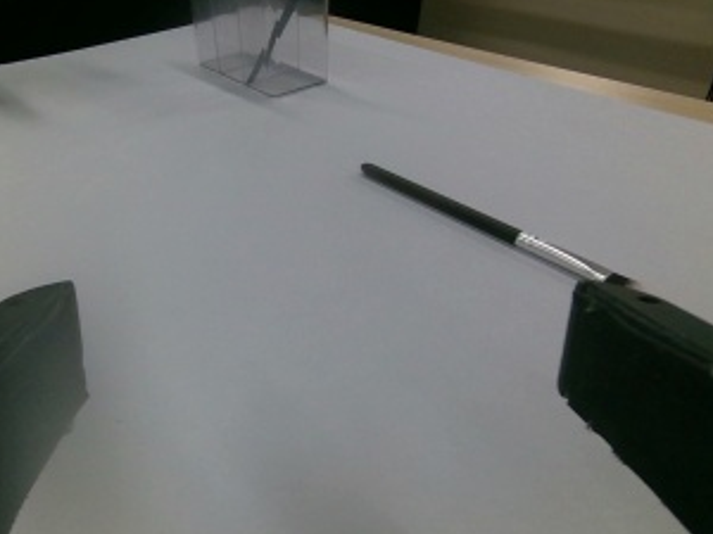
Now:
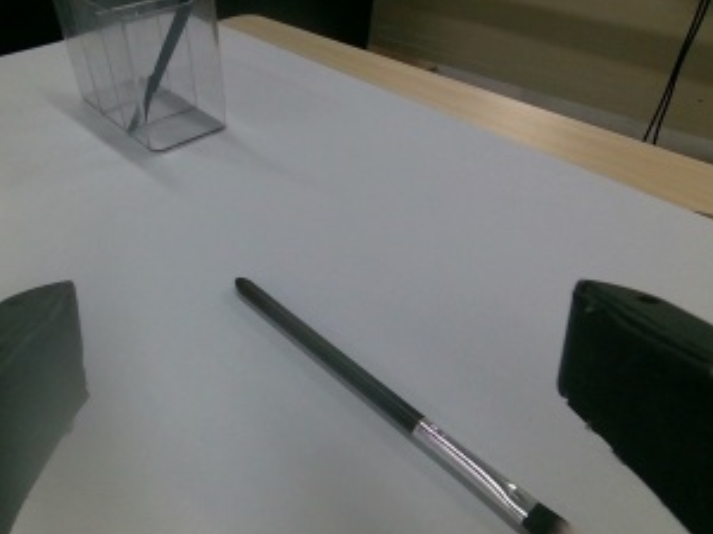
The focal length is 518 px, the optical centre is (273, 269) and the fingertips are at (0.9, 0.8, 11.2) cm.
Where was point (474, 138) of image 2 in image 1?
[545, 88]
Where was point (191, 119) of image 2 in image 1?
[297, 77]
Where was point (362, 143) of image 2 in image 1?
[447, 92]
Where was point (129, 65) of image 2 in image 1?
[242, 42]
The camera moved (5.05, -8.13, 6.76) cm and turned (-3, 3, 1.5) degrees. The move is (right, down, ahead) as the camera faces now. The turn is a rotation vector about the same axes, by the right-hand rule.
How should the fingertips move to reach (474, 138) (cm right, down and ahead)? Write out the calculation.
In image 1: (545, 88)
Lens distortion: small
Without the rotation = (545, 88) rotated by (3, -3, -1.5) degrees = (511, 55)
Shift in y = 55 − 138 = -83 px
Pixels from centre = 55 − 269 = -214 px
Depth = (focal length × move down − pixels from centre × move ahead) ÷ shift = (518 × (-8.13) − (-214) × 6.76) ÷ (-83) = (-4211.34 − (-1446.64)) ÷ (-83) = -2764.7 ÷ (-83) = 33.3 cm
Right of the camera = (x − centre x) × depth ÷ focal length = (474 − 273) × 33.3 ÷ 518 = 12.9 cm
Down from the camera = (y − centre y) × depth ÷ focal length = (138 − 269) × 33.3 ÷ 518 = -8.4 cm
Offset = (right, down, depth) − fingertips = (12.9, -8.4, 33.3) − (0.9, 0.8, 11.2) = (12.0, -9.2, 22.1) cm
Would closing now pinch that exact spot? no
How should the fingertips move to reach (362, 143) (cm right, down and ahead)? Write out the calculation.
In image 1: (447, 92)
Lens distortion: small
Without the rotation = (447, 92) rotated by (3, -3, -1.5) degrees = (415, 60)
Shift in y = 60 − 143 = -83 px
Pixels from centre = 60 − 269 = -209 px
Depth = (focal length × move down − pixels from centre × move ahead) ÷ shift = (518 × (-8.13) − (-209) × 6.76) ÷ (-83) = (-4211.34 − (-1412.84)) ÷ (-83) = -2798.5 ÷ (-83) = 33.7 cm
Right of the camera = (x − centre x) × depth ÷ focal length = (362 − 273) × 33.7 ÷ 518 = 5.8 cm
Down from the camera = (y − centre y) × depth ÷ focal length = (143 − 269) × 33.7 ÷ 518 = -8.2 cm
Offset = (right, down, depth) − fingertips = (5.8, -8.2, 33.7) − (0.9, 0.8, 11.2) = (4.9, -9.0, 22.5) cm
Would closing now pinch that exact spot? no
